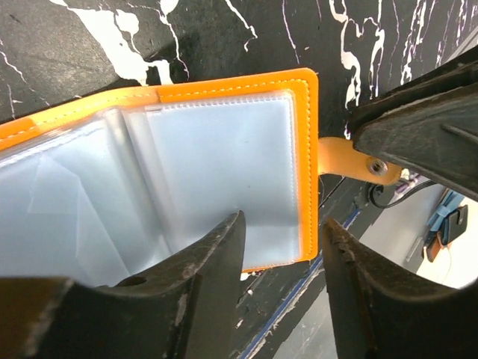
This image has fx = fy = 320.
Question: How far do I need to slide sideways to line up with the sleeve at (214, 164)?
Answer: Something like 2.6 cm left.

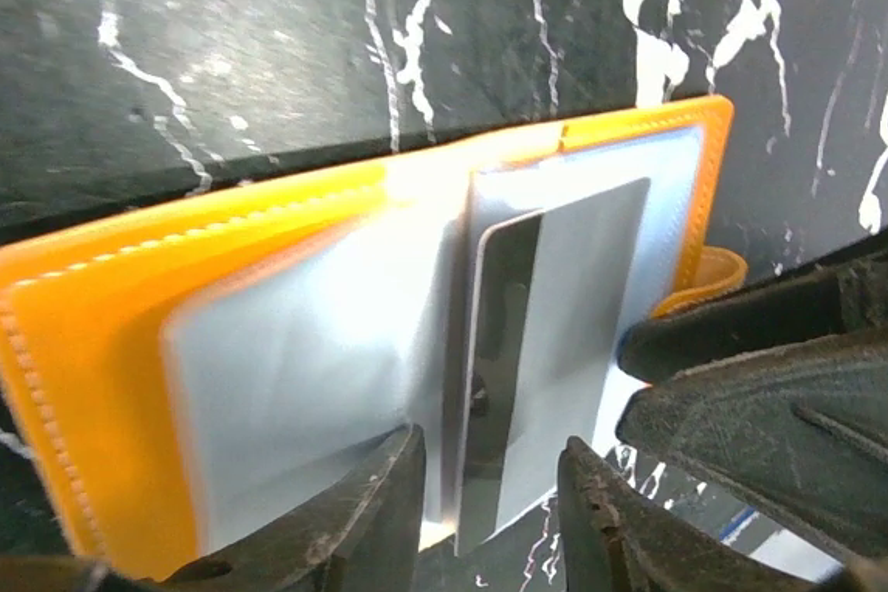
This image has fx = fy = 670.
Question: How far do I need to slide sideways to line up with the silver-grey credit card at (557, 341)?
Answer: Something like 1.6 cm right.

